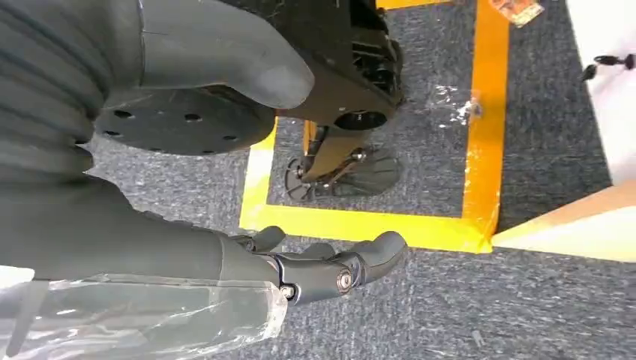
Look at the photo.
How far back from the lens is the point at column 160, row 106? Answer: Approximately 6.1 inches.
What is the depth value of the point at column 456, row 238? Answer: The point at column 456, row 238 sits about 23.5 inches away.
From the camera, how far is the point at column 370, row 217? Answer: Approximately 25.8 inches.
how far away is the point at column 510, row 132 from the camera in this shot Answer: Roughly 23.7 inches.
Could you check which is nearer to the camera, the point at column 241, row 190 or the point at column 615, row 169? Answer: The point at column 615, row 169, I think.
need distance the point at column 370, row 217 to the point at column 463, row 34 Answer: It's about 16.7 inches.
